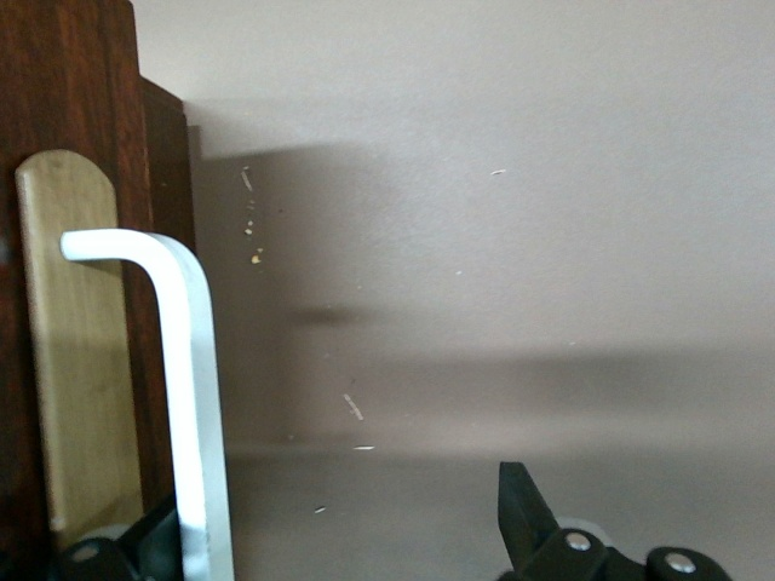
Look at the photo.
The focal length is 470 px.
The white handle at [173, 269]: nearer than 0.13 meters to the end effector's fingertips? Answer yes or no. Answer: Yes.
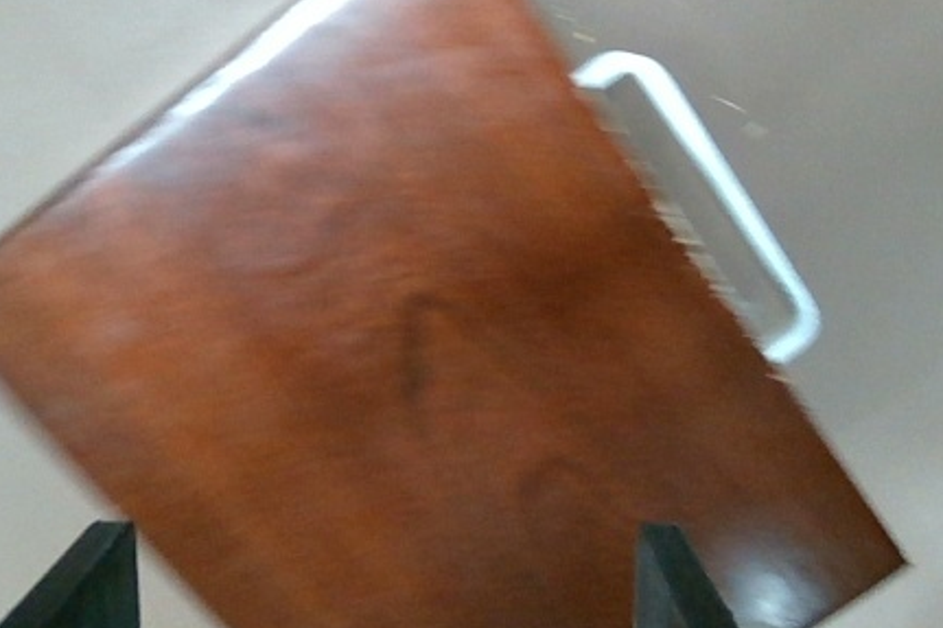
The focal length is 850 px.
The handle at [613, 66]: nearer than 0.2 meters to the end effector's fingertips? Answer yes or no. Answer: No.
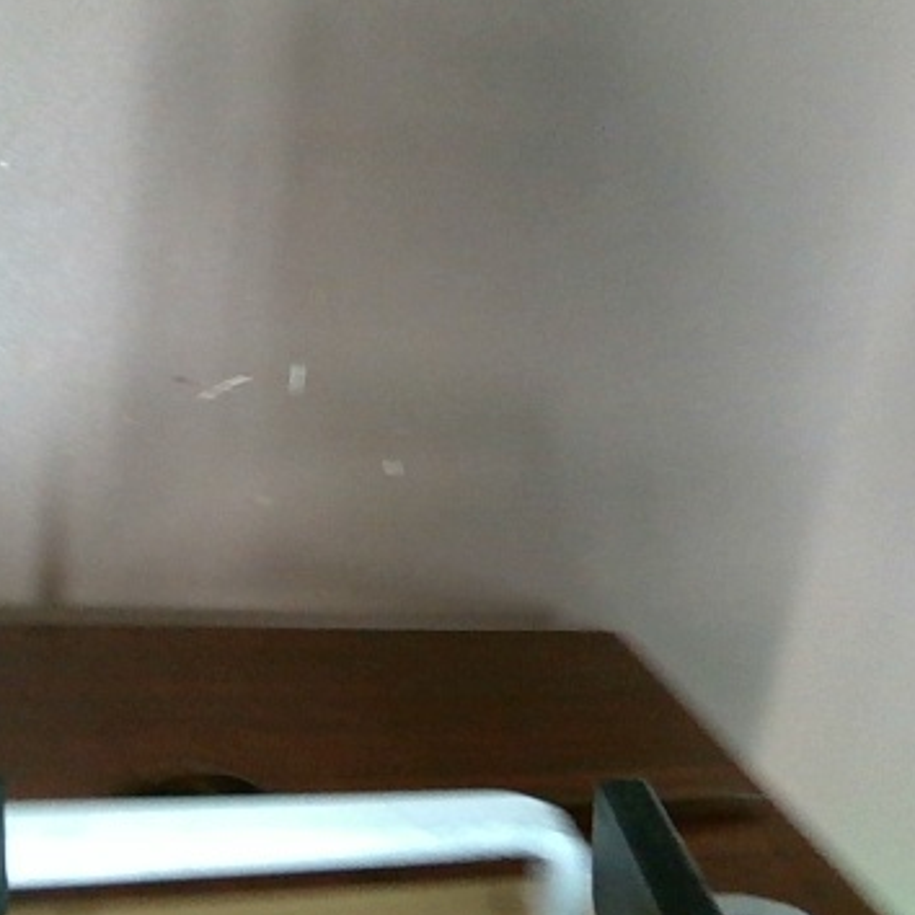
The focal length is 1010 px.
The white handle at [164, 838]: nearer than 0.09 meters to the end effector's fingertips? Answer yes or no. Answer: Yes.
